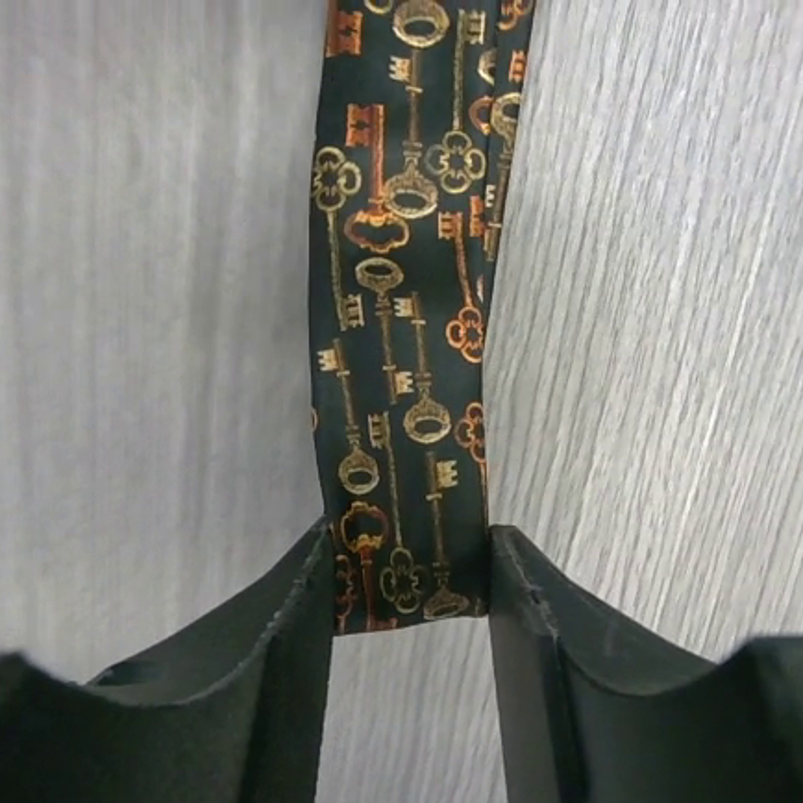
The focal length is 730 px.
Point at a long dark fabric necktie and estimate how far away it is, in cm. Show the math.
Pixel: (420, 93)
Edges: (310, 307), (485, 321)
Size in the image = √((485 − 310)² + (321 − 307)²) = 176 px
True size ≈ 3.4 cm
Depth = focal length × true size / size in the image = 730 × 3.4 / 176 = 14.1 cm
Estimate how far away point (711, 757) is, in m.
0.046
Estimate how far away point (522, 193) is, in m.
0.161
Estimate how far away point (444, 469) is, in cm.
14.2
